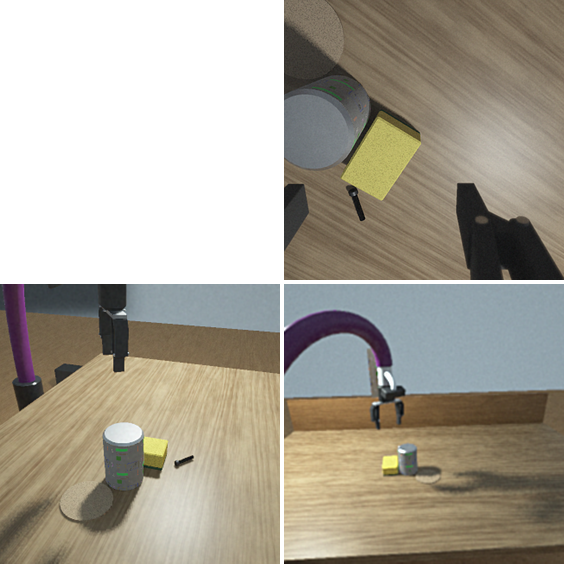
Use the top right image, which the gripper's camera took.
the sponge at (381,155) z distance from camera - 32.3 cm
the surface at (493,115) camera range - 35.3 cm
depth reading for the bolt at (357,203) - 37.5 cm
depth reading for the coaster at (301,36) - 31.1 cm
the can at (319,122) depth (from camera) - 23.5 cm
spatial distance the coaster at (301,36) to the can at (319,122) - 13.4 cm
